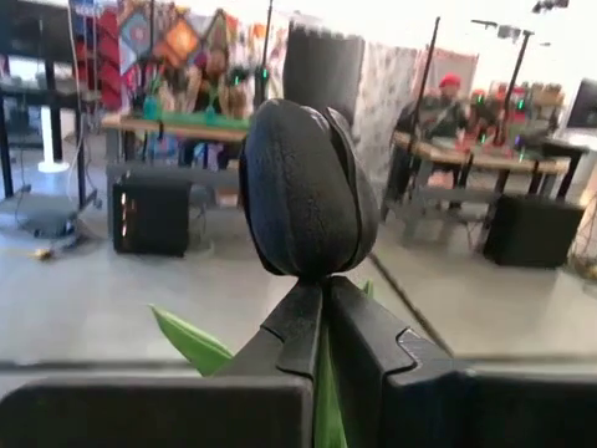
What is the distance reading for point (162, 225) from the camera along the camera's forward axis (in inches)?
106.88

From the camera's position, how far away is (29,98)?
260.6cm

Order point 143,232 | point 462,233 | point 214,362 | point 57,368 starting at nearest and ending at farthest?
point 214,362, point 57,368, point 143,232, point 462,233

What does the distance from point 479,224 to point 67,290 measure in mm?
3313

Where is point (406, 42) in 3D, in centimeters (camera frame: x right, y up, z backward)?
(113.5, 191.5, -429.1)

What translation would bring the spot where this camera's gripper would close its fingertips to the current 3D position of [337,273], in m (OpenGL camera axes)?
(0.003, 0.007, 0.003)

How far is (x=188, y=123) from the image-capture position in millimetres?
2741

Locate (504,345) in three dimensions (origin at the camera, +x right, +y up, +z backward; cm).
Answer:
(118.5, -70.0, -233.2)

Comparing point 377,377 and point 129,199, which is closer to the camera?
point 377,377

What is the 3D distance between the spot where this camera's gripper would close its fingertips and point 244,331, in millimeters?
2109

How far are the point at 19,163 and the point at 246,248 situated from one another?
268.8 cm

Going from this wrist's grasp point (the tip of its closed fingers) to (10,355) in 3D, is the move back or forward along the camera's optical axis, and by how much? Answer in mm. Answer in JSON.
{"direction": "forward", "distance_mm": 1610}

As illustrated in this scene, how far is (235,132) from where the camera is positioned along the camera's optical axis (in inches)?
105.68

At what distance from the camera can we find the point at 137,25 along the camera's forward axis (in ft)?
13.493

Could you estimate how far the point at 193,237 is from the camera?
3.136 m

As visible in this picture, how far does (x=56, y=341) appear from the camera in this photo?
184.3cm

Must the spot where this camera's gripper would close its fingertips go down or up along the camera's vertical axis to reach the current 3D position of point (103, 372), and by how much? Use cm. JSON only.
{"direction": "down", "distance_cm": 62.3}

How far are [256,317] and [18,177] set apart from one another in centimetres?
285.5

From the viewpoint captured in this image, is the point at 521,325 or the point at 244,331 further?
the point at 521,325

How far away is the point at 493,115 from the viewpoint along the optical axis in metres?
3.474

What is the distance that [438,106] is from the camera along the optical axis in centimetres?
356.7

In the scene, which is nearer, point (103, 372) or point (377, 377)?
point (377, 377)

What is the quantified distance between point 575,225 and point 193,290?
9.858ft

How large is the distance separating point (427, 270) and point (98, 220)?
258.9cm

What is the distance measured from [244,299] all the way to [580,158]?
3266 mm

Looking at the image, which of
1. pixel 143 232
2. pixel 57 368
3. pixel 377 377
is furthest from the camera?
pixel 143 232

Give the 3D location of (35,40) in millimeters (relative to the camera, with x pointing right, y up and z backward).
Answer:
(-1683, 1173, -2517)
